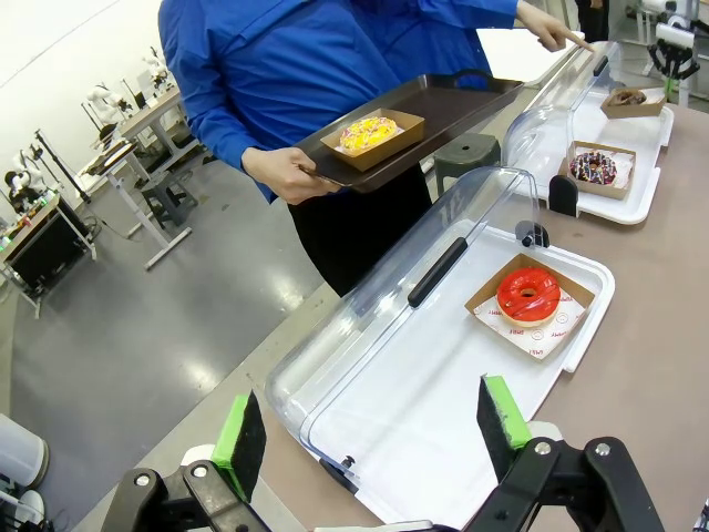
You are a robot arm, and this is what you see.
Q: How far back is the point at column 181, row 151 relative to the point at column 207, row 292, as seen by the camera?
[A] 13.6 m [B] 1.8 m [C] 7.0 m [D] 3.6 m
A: [B] 1.8 m
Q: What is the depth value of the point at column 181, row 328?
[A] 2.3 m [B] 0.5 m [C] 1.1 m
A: [A] 2.3 m
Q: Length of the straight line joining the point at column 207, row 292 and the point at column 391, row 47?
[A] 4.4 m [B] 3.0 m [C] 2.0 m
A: [C] 2.0 m
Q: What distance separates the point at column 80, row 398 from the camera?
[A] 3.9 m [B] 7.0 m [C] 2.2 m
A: [C] 2.2 m
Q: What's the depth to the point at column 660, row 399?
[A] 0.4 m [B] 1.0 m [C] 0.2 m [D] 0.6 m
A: [A] 0.4 m
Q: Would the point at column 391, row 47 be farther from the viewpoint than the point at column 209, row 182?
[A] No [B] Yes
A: [A] No
